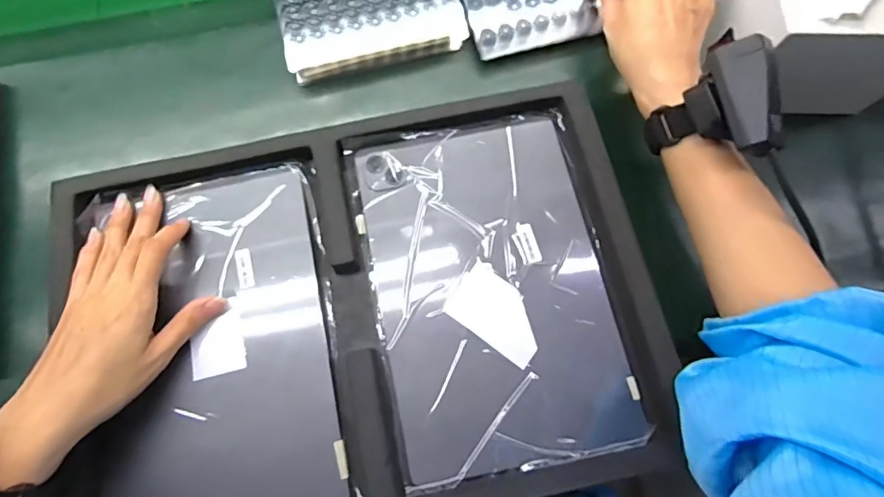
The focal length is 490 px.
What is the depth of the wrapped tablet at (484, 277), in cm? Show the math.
Opposite edges: (459, 126), (532, 471)
Physical span ≈ 26.5 cm
Span in the image = √((532 - 459)² + (471 - 126)²) = 353 px
Depth = focal length × physical span / span in the image = 490 × 26.5 / 353 = 36.8 cm
